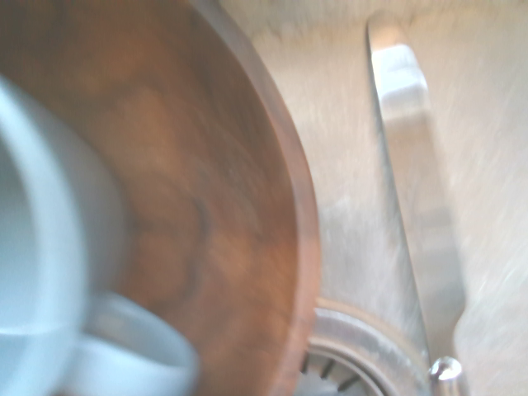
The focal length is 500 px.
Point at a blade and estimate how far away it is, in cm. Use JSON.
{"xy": [402, 92], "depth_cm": 19.1}
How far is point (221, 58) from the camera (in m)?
0.139
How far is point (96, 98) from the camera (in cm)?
18.0
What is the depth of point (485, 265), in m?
0.196
